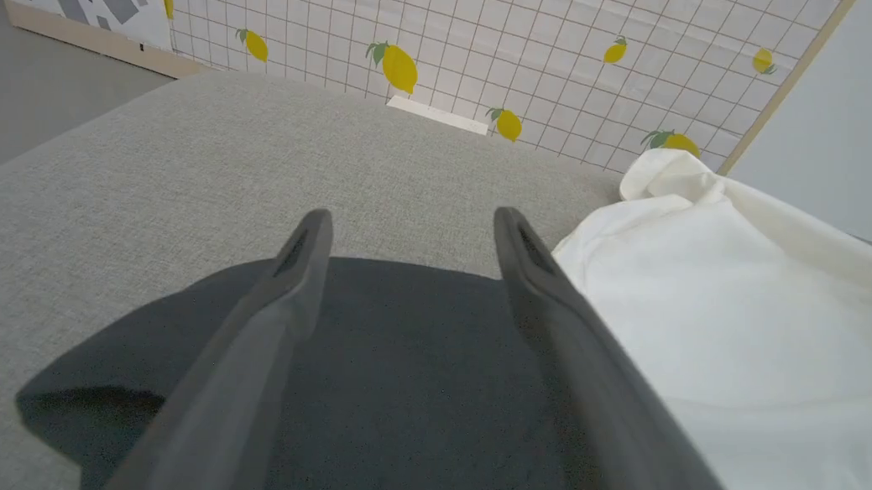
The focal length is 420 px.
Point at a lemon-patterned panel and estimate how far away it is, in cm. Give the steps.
Position in the image: (448, 6)
Opposite edges: (172, 37), (817, 37)
Apparent size = 817 - 172 = 645 px
Actual size ≈ 121.0 cm
Depth = focal length * actual size / apparent size = 420 * 121.0 / 645 = 78.8 cm
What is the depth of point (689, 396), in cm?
18.3
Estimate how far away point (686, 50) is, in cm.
66.9
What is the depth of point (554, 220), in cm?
27.5
